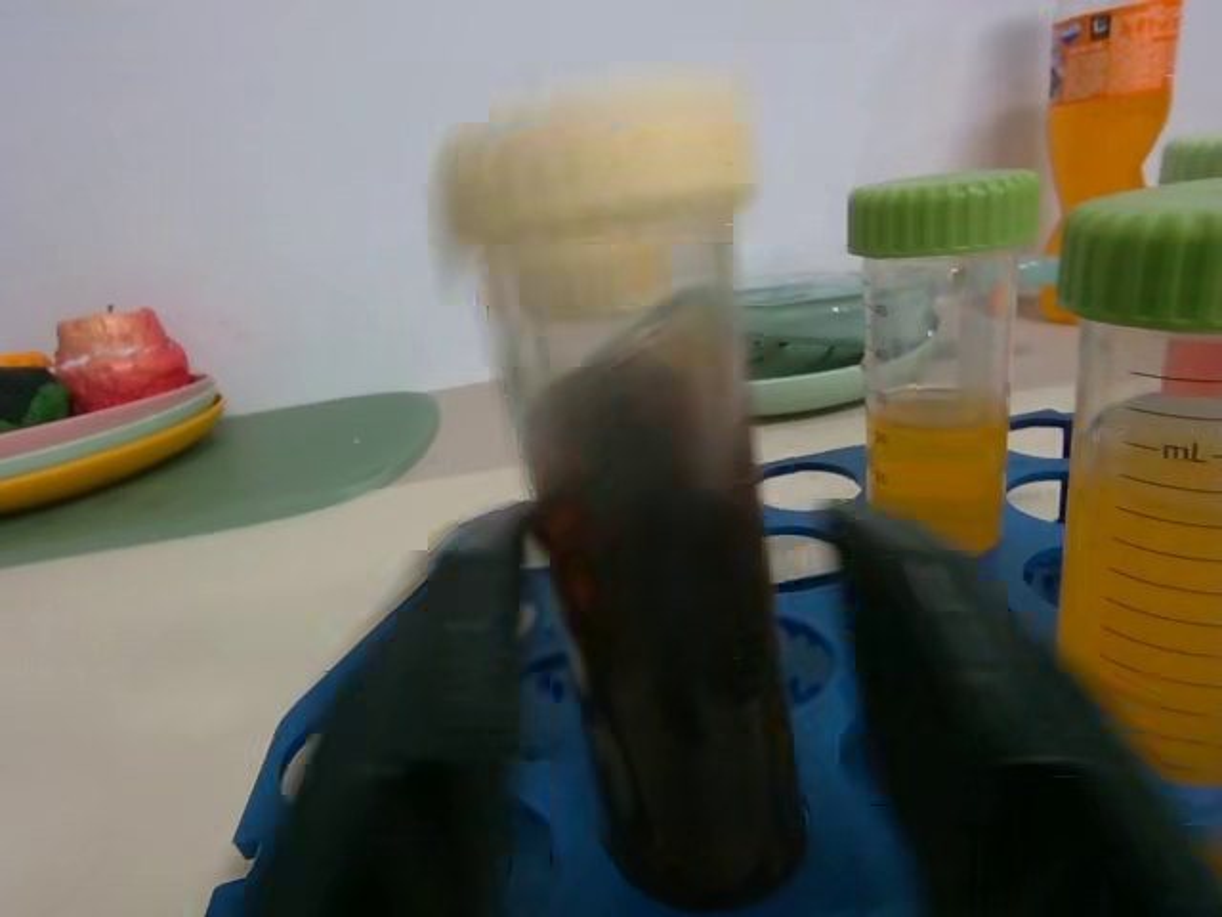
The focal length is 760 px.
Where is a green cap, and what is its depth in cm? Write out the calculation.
Pixel: (961, 211)
Edge pixels: (849, 224), (1039, 205)
Size in the image = sqrt((1039 - 849)^2 + (224 - 205)^2) = 191 px
Real size ≈ 3.3 cm
Distance from the camera = focal length * real size / size in the image = 760 * 3.3 / 191 = 13.1 cm
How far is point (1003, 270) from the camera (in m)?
0.140
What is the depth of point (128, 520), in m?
0.400
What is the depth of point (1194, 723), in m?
0.102
